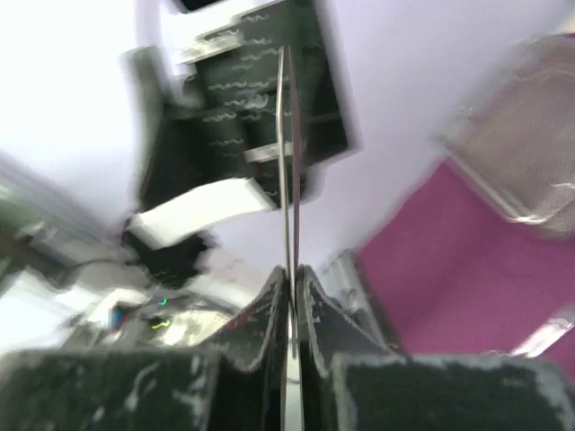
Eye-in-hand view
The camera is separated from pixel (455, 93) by 82 centimeters.
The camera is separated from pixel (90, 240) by 84 centimeters.
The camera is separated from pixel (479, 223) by 60 centimeters.
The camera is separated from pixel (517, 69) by 71 centimeters.
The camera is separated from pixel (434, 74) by 80 centimeters.
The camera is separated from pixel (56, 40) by 64 centimeters.
